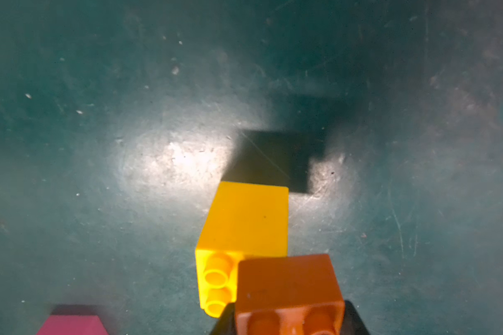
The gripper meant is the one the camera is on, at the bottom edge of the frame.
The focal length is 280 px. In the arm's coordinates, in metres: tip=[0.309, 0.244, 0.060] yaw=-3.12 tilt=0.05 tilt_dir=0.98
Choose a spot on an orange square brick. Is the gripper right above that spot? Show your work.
Orange square brick: at (290, 302)
Spot straight below the gripper: (281, 321)
Offset right in the image ≈ 0.003 m
Offset up in the image ≈ 0.024 m
Image right, in the arm's axes = (cos(yaw), sin(yaw)) = (cos(-3.12), sin(-3.12)) = (-1.000, -0.022)
Image up, in the arm's axes = (-sin(yaw), cos(yaw)) = (0.022, -1.000)
Move = offset right · image right + offset up · image up = 0.003 · (-1.000, -0.022) + 0.024 · (0.022, -1.000) = (-0.002, -0.024) m
Target = tip + move = (0.309, 0.244) + (-0.002, -0.024) = (0.307, 0.220) m
Length of the move = √((-0.002)² + (-0.024)²) = 0.024 m
Lined up (within 0.02 m)? 0.024 ≥ 0.02, so no
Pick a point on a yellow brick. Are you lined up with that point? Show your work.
Yellow brick: at (243, 232)
Spot straight below the gripper: (281, 321)
Offset right in the image ≈ -0.015 m
Offset up in the image ≈ 0.019 m
Image right, in the arm's axes = (cos(yaw), sin(yaw)) = (cos(-3.12), sin(-3.12)) = (-1.000, -0.022)
Image up, in the arm's axes = (-sin(yaw), cos(yaw)) = (0.022, -1.000)
Move = offset right · image right + offset up · image up = -0.015 · (-1.000, -0.022) + 0.019 · (0.022, -1.000) = (0.015, -0.019) m
Target = tip + move = (0.309, 0.244) + (0.015, -0.019) = (0.324, 0.225) m
Length of the move = √(0.015² + (-0.019)²) = 0.024 m
Lined up (within 0.02 m)? 0.024 ≥ 0.02, so no
